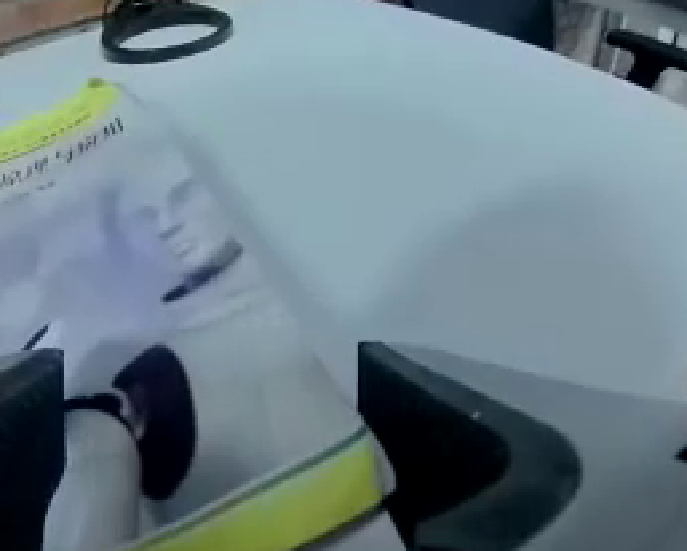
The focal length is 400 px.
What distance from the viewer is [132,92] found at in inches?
10.32

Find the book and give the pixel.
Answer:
[28, 252]

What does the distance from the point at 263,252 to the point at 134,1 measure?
1.421 ft

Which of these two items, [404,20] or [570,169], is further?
[404,20]

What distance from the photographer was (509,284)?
169 millimetres

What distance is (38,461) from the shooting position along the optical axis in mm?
70

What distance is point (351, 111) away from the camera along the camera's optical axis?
0.818 feet

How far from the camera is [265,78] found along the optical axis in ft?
0.918

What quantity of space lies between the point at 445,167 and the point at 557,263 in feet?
0.245

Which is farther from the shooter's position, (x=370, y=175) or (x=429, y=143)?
(x=429, y=143)

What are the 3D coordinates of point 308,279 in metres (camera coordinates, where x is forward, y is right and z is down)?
(0.163, -0.013, 0.002)

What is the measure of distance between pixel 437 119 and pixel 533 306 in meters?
0.138

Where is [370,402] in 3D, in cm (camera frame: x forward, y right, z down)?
(9.3, 0.6, 2.8)

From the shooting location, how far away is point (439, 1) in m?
0.578

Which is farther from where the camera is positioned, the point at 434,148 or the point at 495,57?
the point at 495,57

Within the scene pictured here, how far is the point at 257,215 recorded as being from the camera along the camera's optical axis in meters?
0.184

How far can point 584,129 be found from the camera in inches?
9.72

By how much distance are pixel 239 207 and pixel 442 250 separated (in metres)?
0.094
